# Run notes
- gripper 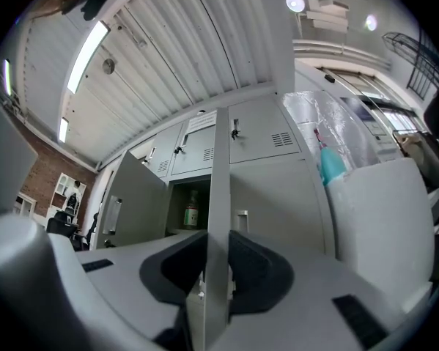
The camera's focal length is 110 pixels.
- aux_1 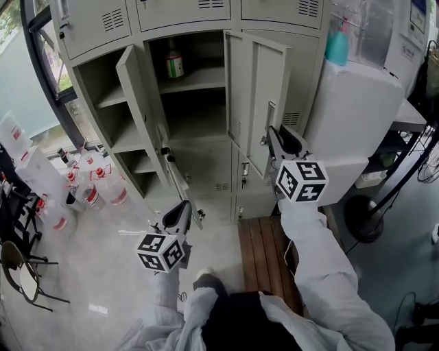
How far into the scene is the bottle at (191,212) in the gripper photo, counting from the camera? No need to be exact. That's 495 mm.
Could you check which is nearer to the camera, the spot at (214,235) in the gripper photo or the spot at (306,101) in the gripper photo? It looks like the spot at (214,235) in the gripper photo is nearer.
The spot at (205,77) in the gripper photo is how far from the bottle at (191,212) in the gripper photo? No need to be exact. They're about 1673 mm apart.
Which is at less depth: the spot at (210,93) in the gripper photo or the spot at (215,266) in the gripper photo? The spot at (215,266) in the gripper photo is nearer the lens.
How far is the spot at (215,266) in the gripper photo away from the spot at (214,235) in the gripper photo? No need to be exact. About 32 mm.
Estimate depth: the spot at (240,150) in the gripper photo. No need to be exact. About 415 mm from the camera.
